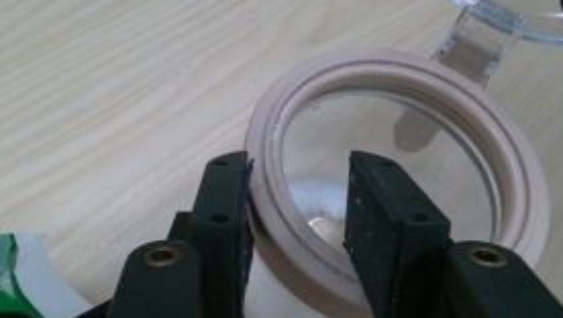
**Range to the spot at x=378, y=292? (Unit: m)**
0.085

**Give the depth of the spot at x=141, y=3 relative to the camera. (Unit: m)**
0.264

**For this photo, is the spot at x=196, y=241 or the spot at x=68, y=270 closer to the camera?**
spot at x=196, y=241

